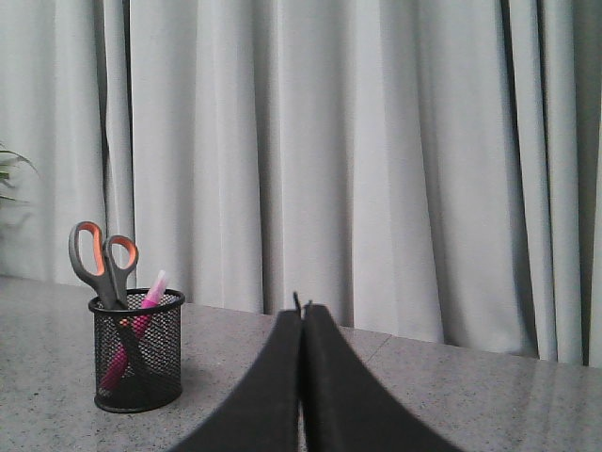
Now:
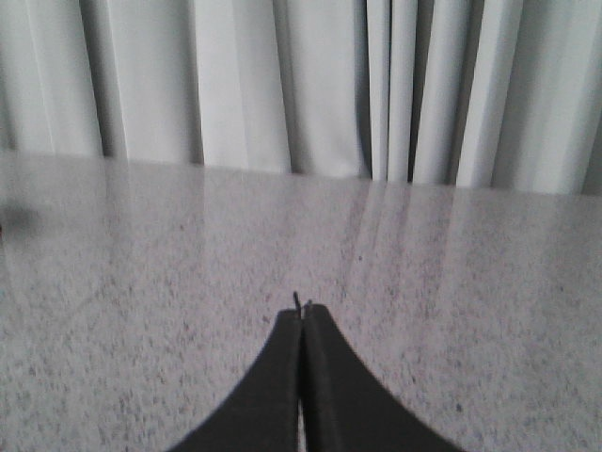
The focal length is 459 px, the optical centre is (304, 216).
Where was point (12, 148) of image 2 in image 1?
[192, 301]
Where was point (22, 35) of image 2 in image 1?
[213, 210]
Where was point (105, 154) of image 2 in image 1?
[266, 313]
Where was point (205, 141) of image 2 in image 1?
[356, 305]
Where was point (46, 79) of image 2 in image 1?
[227, 246]
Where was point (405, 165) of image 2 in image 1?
[579, 344]
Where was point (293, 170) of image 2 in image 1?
[447, 341]
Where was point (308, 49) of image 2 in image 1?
[460, 221]
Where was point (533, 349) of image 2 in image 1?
out of view
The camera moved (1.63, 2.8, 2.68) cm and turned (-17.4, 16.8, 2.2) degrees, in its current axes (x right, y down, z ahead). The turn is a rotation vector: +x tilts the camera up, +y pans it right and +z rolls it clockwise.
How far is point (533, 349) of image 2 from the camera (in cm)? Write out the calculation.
Same point in image 1: out of view, so can't triangulate
Depth by eye ≈ 28.1 cm
